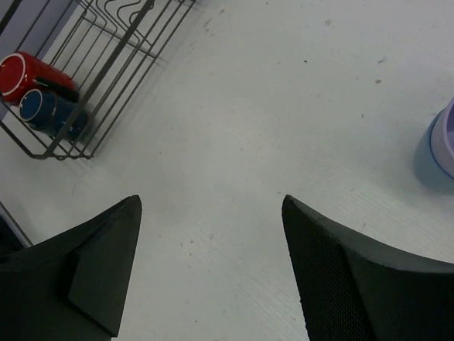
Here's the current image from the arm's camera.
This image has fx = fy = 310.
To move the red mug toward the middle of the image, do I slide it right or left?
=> Right.
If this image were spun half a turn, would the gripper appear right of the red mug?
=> No.
